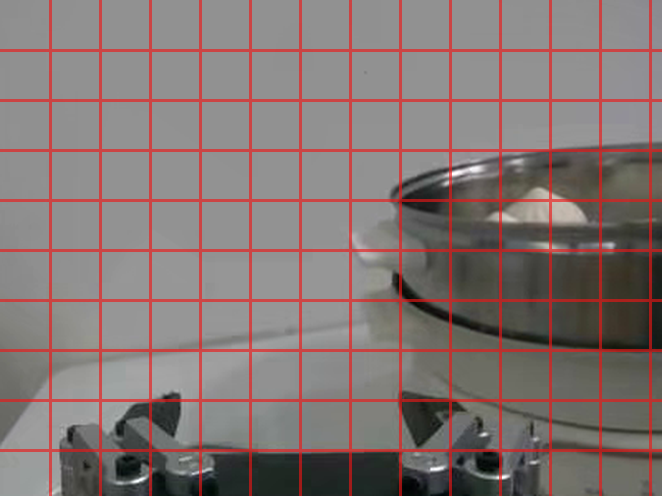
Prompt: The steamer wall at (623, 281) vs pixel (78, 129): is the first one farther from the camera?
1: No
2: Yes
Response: 1: No

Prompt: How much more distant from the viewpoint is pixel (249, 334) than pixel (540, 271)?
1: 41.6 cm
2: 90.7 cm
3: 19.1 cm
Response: 1: 41.6 cm

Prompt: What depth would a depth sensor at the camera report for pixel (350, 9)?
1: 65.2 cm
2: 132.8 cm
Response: 1: 65.2 cm

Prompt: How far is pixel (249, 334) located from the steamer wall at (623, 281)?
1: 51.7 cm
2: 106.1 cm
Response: 1: 51.7 cm

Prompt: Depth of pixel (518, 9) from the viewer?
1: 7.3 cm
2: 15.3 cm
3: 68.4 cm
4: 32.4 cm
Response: 3: 68.4 cm

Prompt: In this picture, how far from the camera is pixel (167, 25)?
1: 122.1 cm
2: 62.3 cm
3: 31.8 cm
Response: 2: 62.3 cm

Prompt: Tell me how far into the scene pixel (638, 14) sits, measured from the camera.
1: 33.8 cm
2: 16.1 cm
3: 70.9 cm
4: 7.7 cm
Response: 3: 70.9 cm

